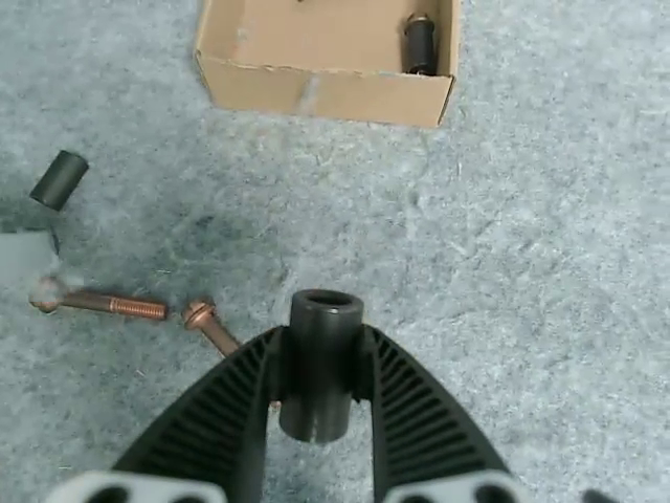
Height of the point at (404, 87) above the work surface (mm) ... 39
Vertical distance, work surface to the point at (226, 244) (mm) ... 0
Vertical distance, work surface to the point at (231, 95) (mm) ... 16
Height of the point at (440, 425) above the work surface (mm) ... 173
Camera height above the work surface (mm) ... 270
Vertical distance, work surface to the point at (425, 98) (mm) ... 31
